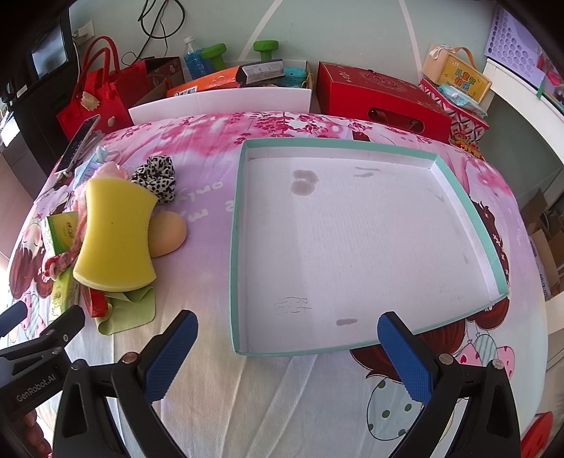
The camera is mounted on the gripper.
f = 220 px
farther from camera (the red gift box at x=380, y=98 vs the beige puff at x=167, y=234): the red gift box
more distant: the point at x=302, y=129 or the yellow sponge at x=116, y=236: the point at x=302, y=129
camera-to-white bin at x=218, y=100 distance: 34.0 centimeters
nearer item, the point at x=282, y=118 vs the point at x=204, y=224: the point at x=204, y=224
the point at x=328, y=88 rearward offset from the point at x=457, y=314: 20.0 centimeters
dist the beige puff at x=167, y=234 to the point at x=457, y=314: 30.9 centimeters
